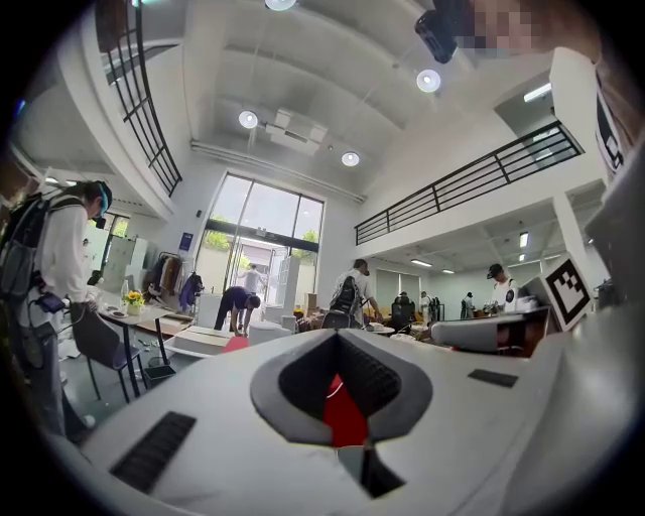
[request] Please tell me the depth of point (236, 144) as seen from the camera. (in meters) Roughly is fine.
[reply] Roughly 3.2 metres from the viewpoint.
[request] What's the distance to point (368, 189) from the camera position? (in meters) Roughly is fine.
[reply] Close to 4.7 metres.
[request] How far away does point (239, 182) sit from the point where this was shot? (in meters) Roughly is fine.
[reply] Approximately 3.6 metres.
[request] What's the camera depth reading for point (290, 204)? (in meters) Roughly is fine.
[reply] I'd say 4.3 metres.
